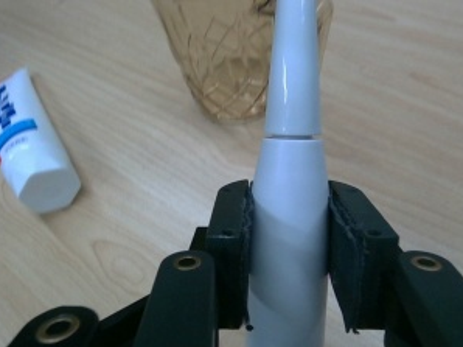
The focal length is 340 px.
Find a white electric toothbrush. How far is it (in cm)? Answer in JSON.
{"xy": [289, 182], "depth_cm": 8.9}
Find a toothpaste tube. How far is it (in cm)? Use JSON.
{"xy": [6, 112], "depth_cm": 24.4}
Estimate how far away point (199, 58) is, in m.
0.20
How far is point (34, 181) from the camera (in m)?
0.20
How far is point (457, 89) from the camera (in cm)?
24.1
